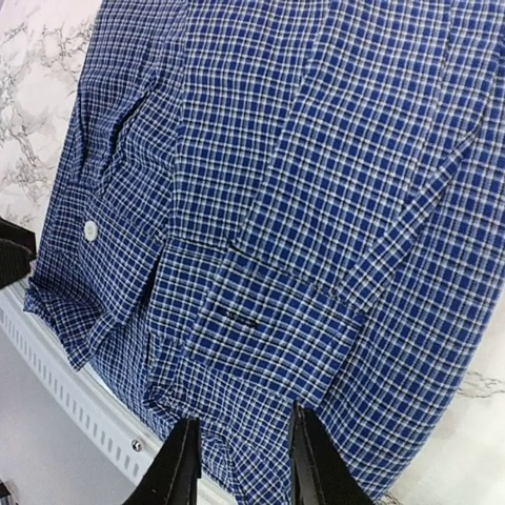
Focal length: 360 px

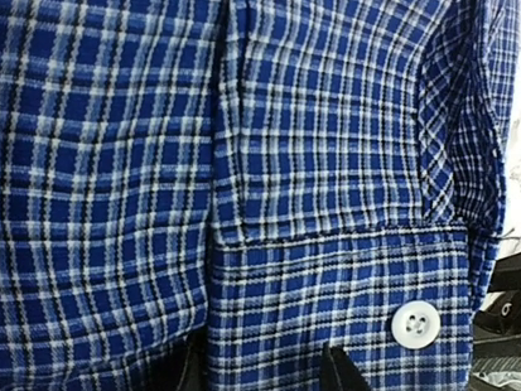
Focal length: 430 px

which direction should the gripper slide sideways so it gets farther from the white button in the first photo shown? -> right
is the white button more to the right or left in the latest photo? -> right
